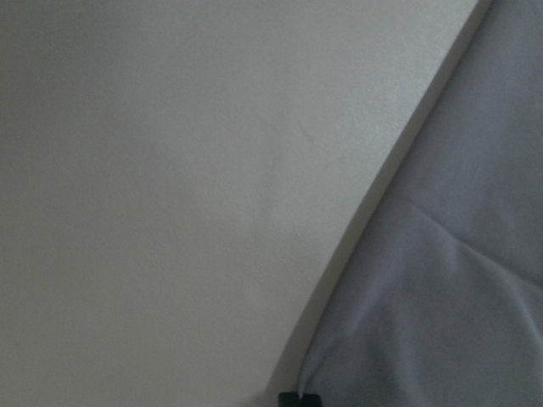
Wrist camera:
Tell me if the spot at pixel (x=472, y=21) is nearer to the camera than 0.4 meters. yes
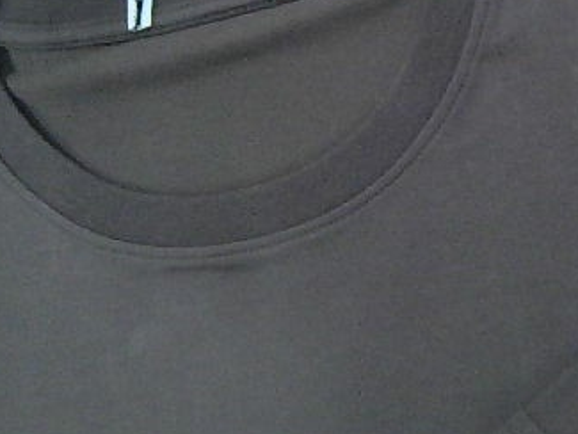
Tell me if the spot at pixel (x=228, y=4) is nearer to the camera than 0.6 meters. yes
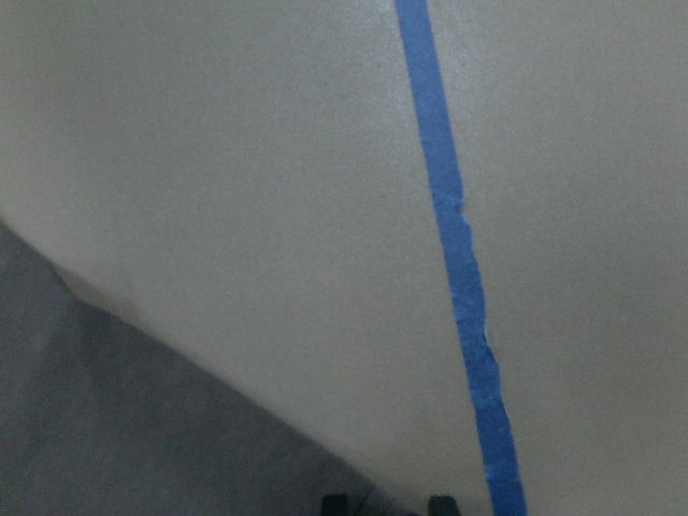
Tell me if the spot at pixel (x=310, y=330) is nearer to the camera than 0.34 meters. yes
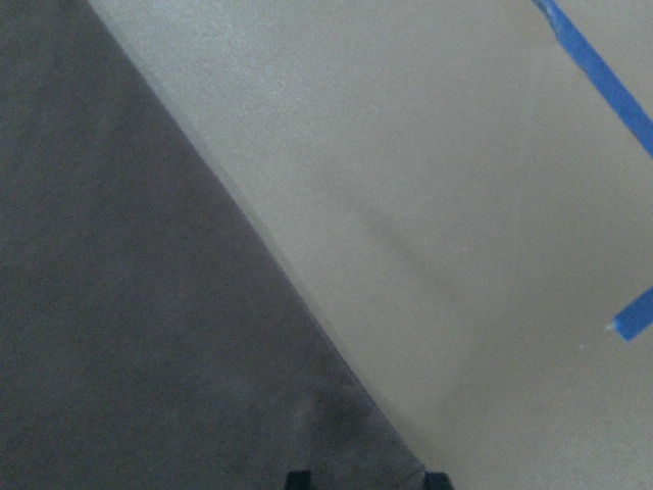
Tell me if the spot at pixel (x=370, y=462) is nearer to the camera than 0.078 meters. no
